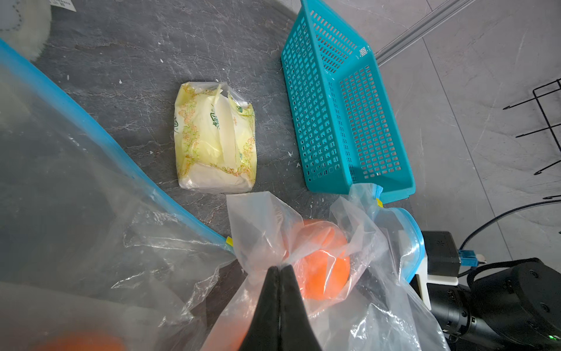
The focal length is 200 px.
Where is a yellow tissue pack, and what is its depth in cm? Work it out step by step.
Position in the image: (215, 136)
Edges: (215, 82), (215, 193)
Size in pixels = 193 - 82 = 111 px
Actual size ≈ 12.8 cm
Distance from the camera = focal length × actual size / size in pixels = 200 × 12.8 / 111 = 23.1 cm
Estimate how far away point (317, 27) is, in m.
0.397
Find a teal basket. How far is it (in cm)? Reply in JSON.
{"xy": [322, 127], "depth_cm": 30.6}
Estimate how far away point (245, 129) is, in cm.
24.9
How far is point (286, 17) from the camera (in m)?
0.479
